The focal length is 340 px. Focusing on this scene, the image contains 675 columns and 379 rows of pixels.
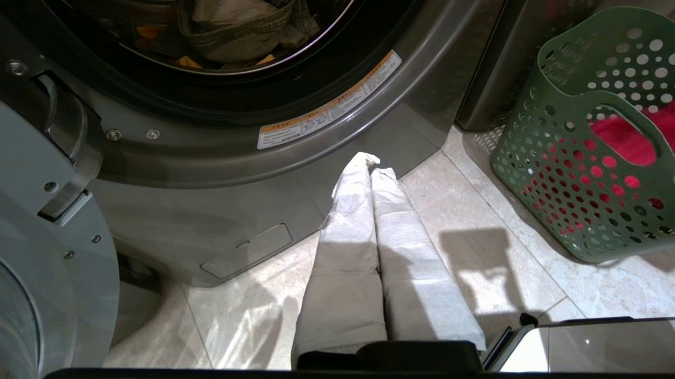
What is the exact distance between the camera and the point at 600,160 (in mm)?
510

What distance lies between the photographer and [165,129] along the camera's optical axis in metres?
0.369

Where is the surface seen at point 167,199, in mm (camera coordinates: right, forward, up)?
(-198, 409, -9)

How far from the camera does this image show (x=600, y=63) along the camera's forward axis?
0.671 m

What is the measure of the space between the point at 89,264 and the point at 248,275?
1.433 ft

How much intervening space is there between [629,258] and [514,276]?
0.234 m

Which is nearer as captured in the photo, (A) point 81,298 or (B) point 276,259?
(A) point 81,298

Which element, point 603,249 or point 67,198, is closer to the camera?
point 67,198

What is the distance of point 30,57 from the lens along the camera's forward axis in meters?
0.262

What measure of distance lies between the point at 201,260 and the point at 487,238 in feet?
1.848

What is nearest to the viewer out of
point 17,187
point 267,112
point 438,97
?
point 17,187

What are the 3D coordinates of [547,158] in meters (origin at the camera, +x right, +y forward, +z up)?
(0.370, 0.601, 0.058)

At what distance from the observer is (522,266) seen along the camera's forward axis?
2.267 feet

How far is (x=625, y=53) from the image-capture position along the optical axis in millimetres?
633

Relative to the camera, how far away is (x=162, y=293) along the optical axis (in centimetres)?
70.2

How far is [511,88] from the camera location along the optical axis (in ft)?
2.392

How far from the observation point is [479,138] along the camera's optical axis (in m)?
0.841

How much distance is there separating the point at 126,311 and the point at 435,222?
0.624m

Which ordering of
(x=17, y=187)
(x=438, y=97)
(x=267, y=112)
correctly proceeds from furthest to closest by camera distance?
1. (x=438, y=97)
2. (x=267, y=112)
3. (x=17, y=187)

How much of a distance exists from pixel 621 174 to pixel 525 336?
0.911 ft

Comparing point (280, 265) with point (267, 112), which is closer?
point (267, 112)

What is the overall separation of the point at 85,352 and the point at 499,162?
0.754 metres

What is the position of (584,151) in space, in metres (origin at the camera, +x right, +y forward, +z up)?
(0.381, 0.524, 0.062)
